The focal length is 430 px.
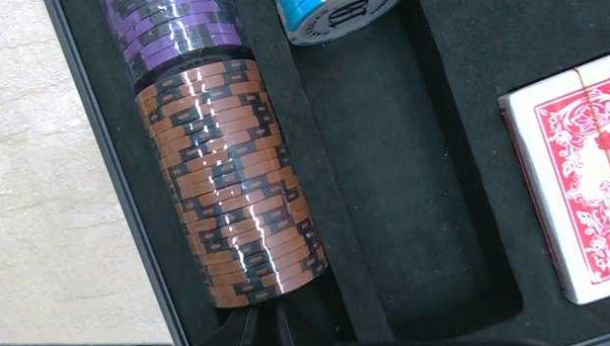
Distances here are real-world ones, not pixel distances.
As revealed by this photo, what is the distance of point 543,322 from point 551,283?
13 mm

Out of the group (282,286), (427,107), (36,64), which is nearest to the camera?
(282,286)

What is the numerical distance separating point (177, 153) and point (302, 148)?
1.47 inches

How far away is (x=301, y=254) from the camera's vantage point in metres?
0.124

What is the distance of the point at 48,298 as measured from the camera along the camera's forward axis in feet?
0.618

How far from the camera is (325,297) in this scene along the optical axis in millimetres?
146

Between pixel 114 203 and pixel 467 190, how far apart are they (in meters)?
0.146

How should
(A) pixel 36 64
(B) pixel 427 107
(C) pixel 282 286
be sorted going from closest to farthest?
(C) pixel 282 286 → (B) pixel 427 107 → (A) pixel 36 64

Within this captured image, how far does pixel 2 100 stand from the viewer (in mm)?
186

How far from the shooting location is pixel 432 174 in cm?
15.0

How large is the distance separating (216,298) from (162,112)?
56 millimetres

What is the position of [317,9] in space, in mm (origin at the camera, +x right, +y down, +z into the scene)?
(3, -45, 120)

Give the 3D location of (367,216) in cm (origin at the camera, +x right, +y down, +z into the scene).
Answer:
(2.2, 1.6, 15.2)

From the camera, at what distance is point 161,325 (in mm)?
188

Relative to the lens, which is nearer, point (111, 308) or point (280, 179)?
point (280, 179)

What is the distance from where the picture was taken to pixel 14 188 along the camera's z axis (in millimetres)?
187

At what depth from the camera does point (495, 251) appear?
13.8 centimetres

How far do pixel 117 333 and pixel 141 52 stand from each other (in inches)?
5.30

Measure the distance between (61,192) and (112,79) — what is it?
8.3 cm

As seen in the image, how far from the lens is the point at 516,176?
13.0 centimetres

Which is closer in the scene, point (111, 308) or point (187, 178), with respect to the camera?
point (187, 178)

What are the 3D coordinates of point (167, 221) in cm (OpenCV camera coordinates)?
(-4.4, 1.6, 13.4)

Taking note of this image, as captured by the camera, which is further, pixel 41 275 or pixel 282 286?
pixel 41 275
